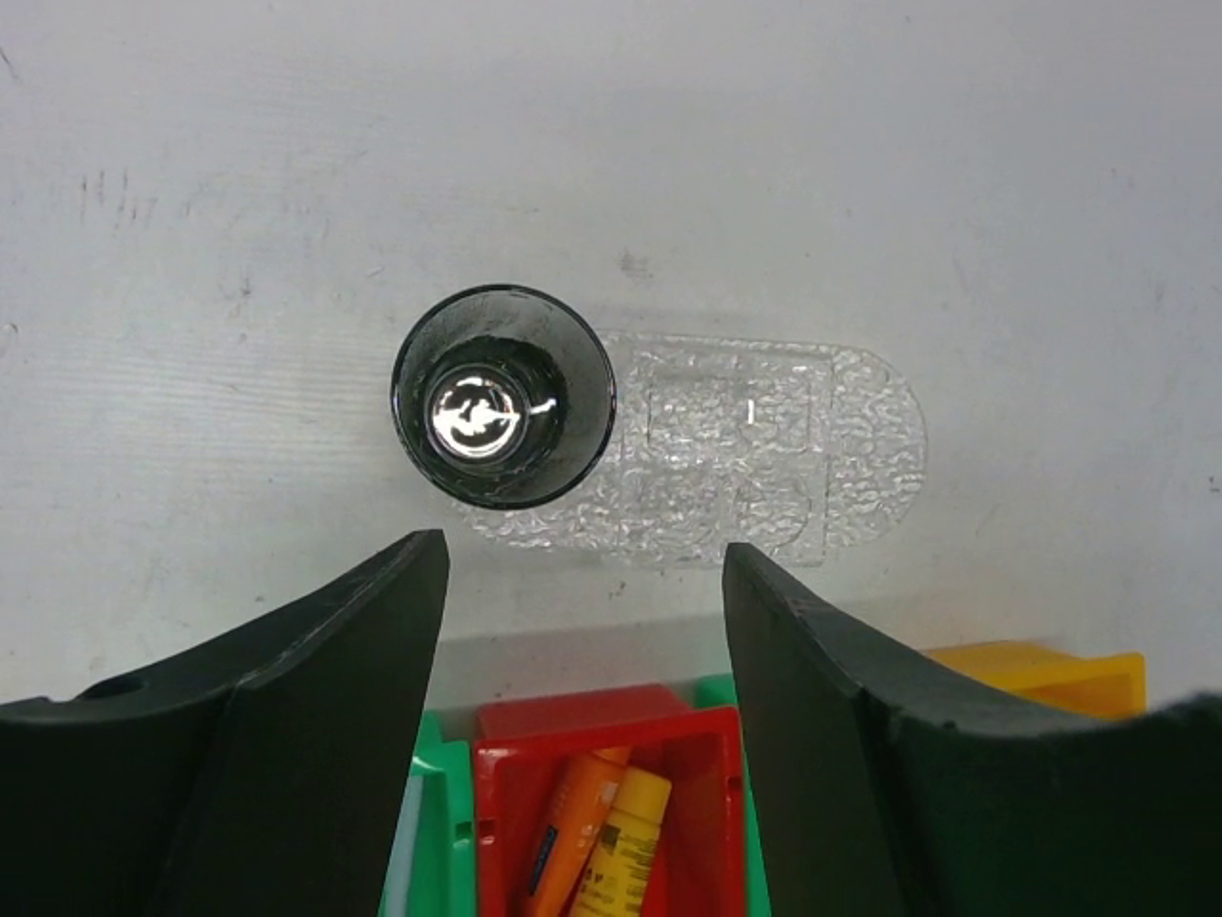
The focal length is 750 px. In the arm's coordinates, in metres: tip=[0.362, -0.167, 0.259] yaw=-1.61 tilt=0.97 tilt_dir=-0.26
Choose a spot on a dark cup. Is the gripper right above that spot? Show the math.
Dark cup: at (503, 386)
Spot straight below the gripper: (456, 523)
Offset right in the picture ≈ 0.017 m
Offset up in the picture ≈ 0.065 m
Picture right, in the arm's axes = (cos(yaw), sin(yaw)) = (cos(-1.61), sin(-1.61)) = (-0.039, -0.999)
Picture up, in the arm's axes = (-sin(yaw), cos(yaw)) = (0.999, -0.039)
Move = offset right × picture right + offset up × picture up = 0.017 × (-0.039, -0.999) + 0.065 × (0.999, -0.039) = (0.064, -0.020) m
New position = tip + move = (0.362, -0.167) + (0.064, -0.020) = (0.426, -0.187) m
Distance to move = √(0.064² + (-0.020)²) = 0.067 m
Lined up (within 0.02 m)? 0.067 ≥ 0.02, so no
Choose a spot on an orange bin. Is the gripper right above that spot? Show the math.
Orange bin: at (1104, 686)
Spot straight below the gripper: (456, 523)
Offset right in the picture ≈ 0.351 m
Offset up in the picture ≈ -0.088 m
Picture right, in the arm's axes = (cos(yaw), sin(yaw)) = (cos(-1.61), sin(-1.61)) = (-0.039, -0.999)
Picture up, in the arm's axes = (-sin(yaw), cos(yaw)) = (0.999, -0.039)
Move = offset right × picture right + offset up × picture up = 0.351 × (-0.039, -0.999) + (-0.088) × (0.999, -0.039) = (-0.102, -0.347) m
New position = tip + move = (0.362, -0.167) + (-0.102, -0.347) = (0.260, -0.514) m
Distance to move = √((-0.102)² + (-0.347)²) = 0.362 m
Lined up (within 0.02 m)? 0.362 ≥ 0.02, so no
